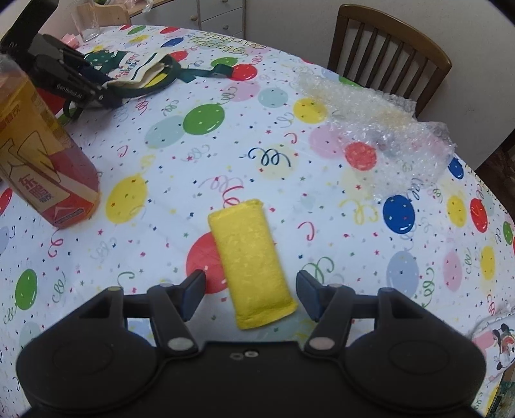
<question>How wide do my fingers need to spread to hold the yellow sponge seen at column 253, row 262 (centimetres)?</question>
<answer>3.9 centimetres</answer>
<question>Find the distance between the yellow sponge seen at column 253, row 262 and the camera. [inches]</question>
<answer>6.3 inches</answer>
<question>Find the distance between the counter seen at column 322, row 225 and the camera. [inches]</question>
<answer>7.4 inches</answer>
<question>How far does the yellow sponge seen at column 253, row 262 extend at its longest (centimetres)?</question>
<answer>8.9 centimetres</answer>
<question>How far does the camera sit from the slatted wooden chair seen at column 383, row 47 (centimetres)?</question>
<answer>61.0 centimetres</answer>
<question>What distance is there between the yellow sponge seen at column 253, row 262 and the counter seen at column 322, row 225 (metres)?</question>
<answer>0.067 metres</answer>
